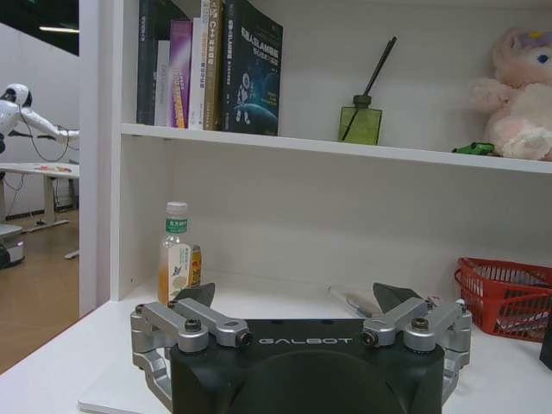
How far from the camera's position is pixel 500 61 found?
0.672 meters

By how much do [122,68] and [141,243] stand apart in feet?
1.116

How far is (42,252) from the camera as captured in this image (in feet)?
9.768

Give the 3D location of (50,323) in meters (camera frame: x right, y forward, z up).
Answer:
(-1.263, 1.872, -0.616)

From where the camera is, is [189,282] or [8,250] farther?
[8,250]

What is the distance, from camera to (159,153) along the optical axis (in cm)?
74.2

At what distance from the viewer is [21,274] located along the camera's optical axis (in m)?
2.465

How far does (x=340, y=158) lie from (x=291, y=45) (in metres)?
0.283

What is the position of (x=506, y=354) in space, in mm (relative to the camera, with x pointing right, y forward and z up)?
(397, 585, -248)

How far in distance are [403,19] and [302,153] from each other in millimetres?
365

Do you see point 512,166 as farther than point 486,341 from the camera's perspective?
No

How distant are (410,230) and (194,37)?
610mm

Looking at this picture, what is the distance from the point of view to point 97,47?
0.805m

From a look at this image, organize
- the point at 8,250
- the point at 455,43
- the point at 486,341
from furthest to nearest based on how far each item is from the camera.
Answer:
1. the point at 8,250
2. the point at 455,43
3. the point at 486,341

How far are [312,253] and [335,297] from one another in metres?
0.119

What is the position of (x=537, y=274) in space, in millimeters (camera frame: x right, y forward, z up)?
(588, 764, -142)

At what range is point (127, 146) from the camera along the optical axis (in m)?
0.616

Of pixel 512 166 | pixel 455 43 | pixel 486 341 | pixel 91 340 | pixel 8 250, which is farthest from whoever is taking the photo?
pixel 8 250

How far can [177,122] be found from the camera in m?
0.642

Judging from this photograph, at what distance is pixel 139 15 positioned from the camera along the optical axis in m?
0.604

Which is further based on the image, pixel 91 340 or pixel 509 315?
pixel 509 315

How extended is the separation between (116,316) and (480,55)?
2.920 feet

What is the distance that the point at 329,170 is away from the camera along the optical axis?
79.0 centimetres
